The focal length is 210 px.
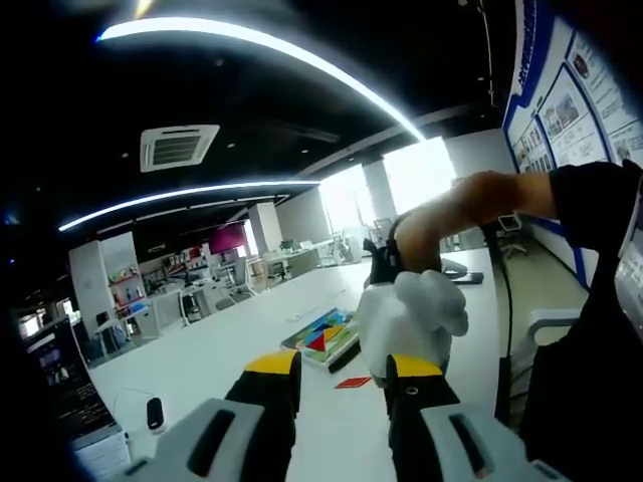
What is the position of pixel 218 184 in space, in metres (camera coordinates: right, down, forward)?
(-2.231, -1.340, 3.457)

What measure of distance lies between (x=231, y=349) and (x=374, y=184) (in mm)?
4312

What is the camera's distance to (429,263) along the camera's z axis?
0.579 ft

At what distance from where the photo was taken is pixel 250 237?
541.1 cm

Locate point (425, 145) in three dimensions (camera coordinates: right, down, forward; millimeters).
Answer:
(1747, -2118, 3454)

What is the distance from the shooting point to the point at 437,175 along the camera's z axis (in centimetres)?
350.4

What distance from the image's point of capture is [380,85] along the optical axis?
1974 millimetres

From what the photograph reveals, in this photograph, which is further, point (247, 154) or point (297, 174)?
point (297, 174)

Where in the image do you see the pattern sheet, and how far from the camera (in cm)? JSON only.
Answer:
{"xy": [323, 333], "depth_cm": 49.4}

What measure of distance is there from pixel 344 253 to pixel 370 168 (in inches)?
75.59

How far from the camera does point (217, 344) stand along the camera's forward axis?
580 mm

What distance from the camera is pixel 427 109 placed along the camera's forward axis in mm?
2634

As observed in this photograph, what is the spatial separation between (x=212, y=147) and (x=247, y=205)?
2.77 metres

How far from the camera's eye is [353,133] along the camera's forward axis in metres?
3.28

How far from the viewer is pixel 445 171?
3.40m

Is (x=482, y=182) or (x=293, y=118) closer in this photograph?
(x=482, y=182)

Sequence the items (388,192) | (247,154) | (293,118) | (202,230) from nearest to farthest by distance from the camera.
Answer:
1. (293,118)
2. (247,154)
3. (388,192)
4. (202,230)

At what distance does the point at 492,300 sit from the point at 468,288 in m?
0.12
